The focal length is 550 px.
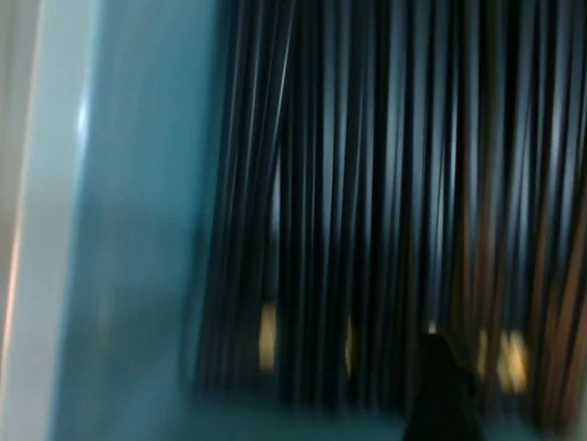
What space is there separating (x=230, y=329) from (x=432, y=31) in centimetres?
13.6

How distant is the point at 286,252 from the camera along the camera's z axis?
21.1 cm

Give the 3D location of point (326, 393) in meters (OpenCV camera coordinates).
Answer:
(0.013, 0.067, 0.213)

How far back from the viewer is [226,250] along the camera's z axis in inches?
8.32

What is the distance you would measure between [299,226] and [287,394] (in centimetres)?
6.5

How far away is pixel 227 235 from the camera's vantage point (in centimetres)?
21.1

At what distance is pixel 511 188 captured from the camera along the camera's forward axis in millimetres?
205

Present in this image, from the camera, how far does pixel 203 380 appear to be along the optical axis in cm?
21.2

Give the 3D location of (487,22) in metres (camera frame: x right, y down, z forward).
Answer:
(0.073, -0.075, 0.206)

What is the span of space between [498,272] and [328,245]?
0.217 ft

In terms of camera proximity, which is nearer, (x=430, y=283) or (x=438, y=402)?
(x=438, y=402)

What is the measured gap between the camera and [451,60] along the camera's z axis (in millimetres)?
208

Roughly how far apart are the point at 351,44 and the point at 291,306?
0.334ft

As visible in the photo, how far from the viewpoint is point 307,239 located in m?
0.210

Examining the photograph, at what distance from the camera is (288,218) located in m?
0.211

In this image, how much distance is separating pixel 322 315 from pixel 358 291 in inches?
0.64

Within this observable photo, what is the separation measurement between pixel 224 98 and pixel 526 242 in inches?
4.96

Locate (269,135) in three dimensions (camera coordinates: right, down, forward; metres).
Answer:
(-0.009, -0.032, 0.210)

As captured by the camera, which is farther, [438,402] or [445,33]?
[445,33]

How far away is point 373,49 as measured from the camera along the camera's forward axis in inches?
8.22

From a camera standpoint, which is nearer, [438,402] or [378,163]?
[438,402]
